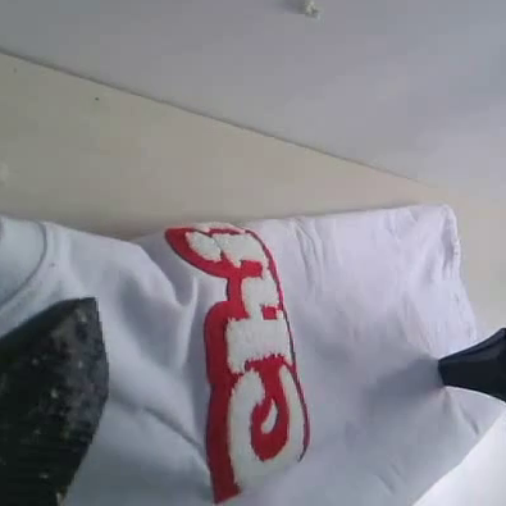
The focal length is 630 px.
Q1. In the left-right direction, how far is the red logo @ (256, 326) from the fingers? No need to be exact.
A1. It's 6 centimeters left.

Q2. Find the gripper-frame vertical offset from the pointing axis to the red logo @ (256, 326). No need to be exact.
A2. Move the gripper 16 centimeters down.

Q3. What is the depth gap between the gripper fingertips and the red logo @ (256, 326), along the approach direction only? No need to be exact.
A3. About 24 centimeters, forward only.

